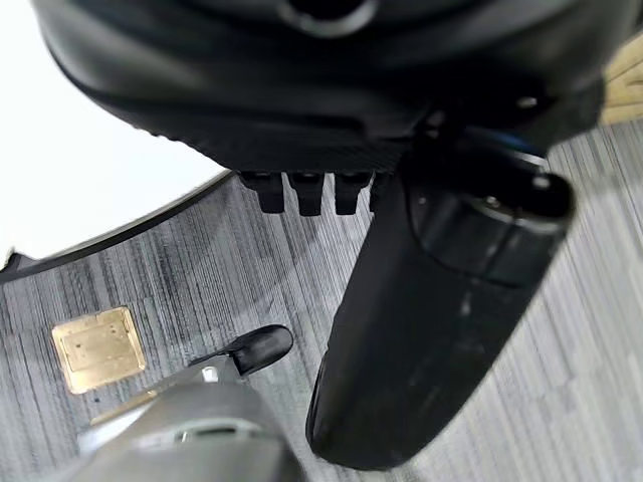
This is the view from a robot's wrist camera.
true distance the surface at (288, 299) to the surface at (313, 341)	10 centimeters.
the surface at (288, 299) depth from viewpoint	62 centimeters.
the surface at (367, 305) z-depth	6 centimeters.
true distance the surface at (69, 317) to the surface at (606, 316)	125 centimeters.
